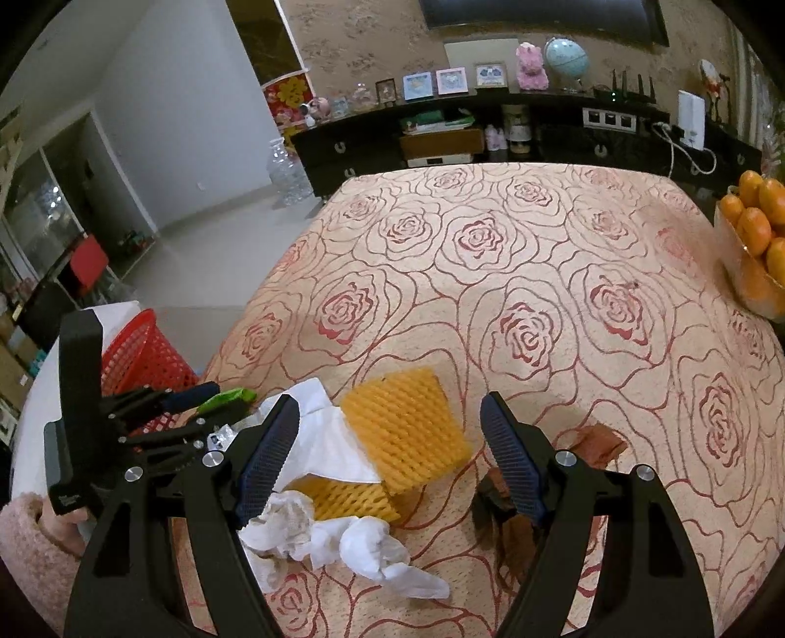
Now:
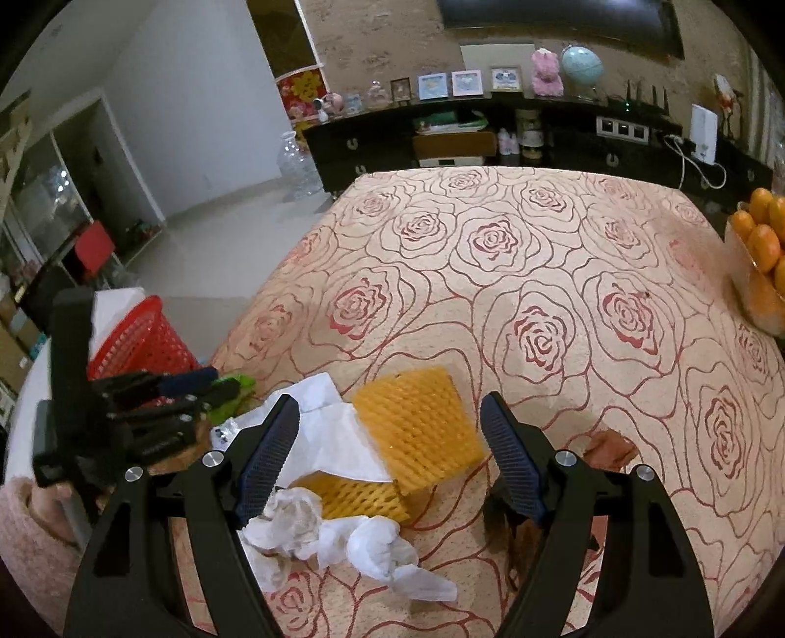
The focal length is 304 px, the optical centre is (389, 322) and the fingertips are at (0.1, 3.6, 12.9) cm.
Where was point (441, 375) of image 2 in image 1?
[427, 376]
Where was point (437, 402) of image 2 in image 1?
[423, 404]
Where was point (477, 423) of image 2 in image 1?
[466, 423]
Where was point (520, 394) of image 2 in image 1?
[507, 392]
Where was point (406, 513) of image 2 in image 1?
[397, 512]
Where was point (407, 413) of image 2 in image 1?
[393, 416]
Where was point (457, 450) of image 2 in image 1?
[444, 451]
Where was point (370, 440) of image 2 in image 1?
[358, 444]
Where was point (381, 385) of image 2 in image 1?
[369, 388]
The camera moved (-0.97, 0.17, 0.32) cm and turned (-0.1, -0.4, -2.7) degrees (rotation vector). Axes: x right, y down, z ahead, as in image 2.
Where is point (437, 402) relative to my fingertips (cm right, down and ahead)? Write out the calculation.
Match in image 1: (423, 404)
Lens distortion: small
Without the rotation = (423, 404) rotated by (0.1, 0.4, 2.7) degrees = (421, 405)
Disparity in x = 421 − 437 = -16 px
Pixels from centre = 421 − 389 = 32 px
Depth = (focal length × move right − pixels from centre × move ahead) / disparity = (304 × (-0.97) − 32 × 0.32) / (-16) = (-294.88 − 10.24) / (-16) = -305.12 / (-16) = 19.1 cm
Right of the camera ≈ 3.2 cm
Down from the camera ≈ 5.2 cm
Offset = (right, down, depth) − fingertips = (3.2, 5.2, 19.1) − (0.1, 3.6, 12.9) = (3.1, 1.6, 6.2) cm
Would closing now pinch that exact spot? no
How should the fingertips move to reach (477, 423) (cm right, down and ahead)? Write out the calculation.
Match in image 1: (466, 423)
Lens distortion: too large to triangulate
Estimated depth ≈ 18.7 cm
Right of the camera ≈ 5.8 cm
Down from the camera ≈ 6.7 cm
Offset = (right, down, depth) − fingertips = (5.8, 6.7, 18.7) − (0.1, 3.6, 12.9) = (5.7, 3.1, 5.8) cm
Would closing now pinch that exact spot? no
